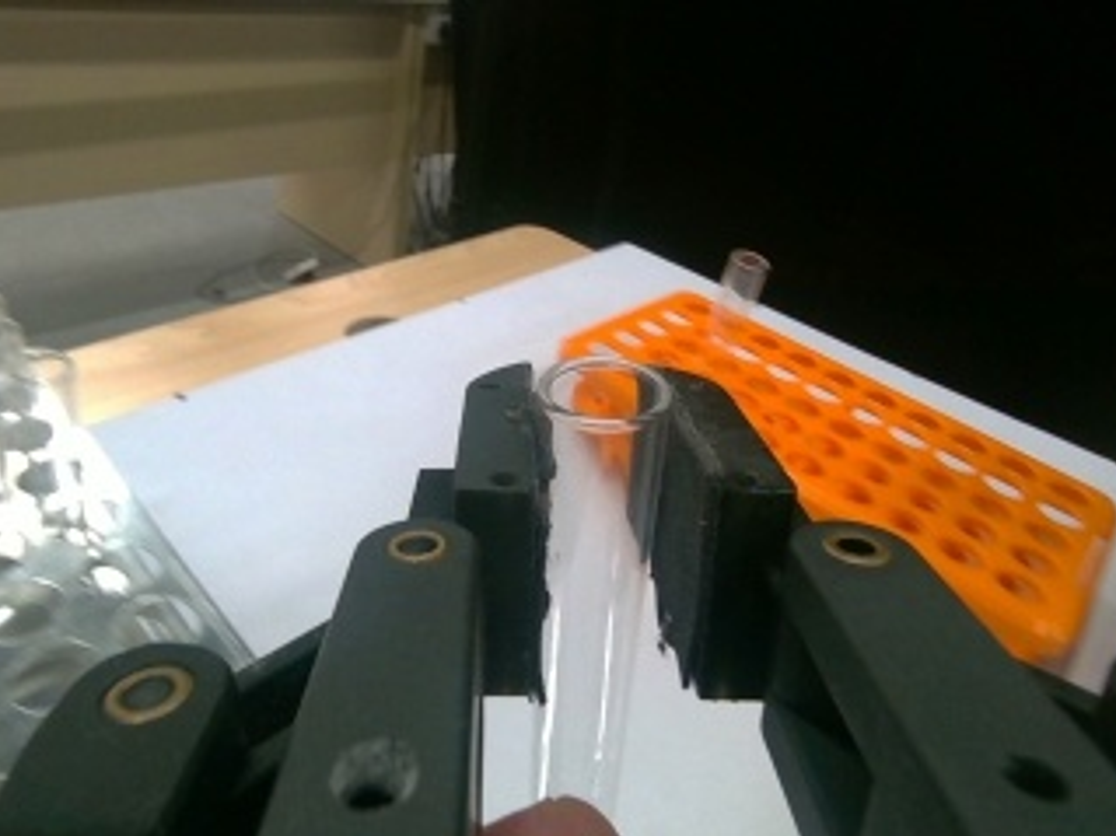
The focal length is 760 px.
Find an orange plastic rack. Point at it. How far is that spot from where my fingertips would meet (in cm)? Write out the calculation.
Where the fingertips would meet: pixel (577, 433), depth ~ 11.2 cm
Orange plastic rack: pixel (893, 466), depth ~ 33.6 cm
Forward = object depth - fingertip depth = 33.6 - 11.2 = 22.4 cm
Right of the fingertips ~ 16.1 cm
Down from the fingertips ~ 1.9 cm
Distance = sqrt(forward**2 + right**2 + down**2) = sqrt(22.4**2 + 16.1**2 + 1.9**2) = 27.7 cm
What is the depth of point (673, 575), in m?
0.091
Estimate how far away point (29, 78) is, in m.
1.272
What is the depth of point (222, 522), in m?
0.316
